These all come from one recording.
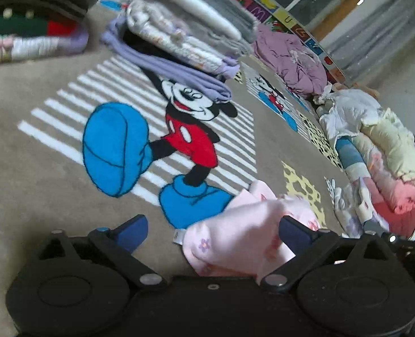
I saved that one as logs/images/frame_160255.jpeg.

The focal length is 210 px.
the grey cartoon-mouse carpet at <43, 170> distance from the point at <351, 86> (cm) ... 206.1
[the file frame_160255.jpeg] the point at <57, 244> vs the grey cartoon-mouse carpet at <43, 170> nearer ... point at <57, 244>
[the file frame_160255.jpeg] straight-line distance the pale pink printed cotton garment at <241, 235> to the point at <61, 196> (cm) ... 15.0
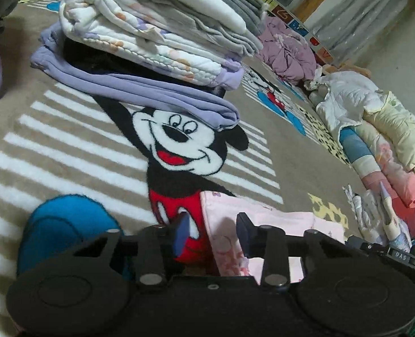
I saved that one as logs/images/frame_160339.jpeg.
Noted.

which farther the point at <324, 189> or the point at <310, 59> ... point at <310, 59>
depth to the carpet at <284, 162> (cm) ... 33.0
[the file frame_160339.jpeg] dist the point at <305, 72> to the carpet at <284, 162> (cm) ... 107.5
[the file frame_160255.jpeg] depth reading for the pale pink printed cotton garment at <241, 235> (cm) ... 16.9
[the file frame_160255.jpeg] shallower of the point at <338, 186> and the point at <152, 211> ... point at <152, 211>
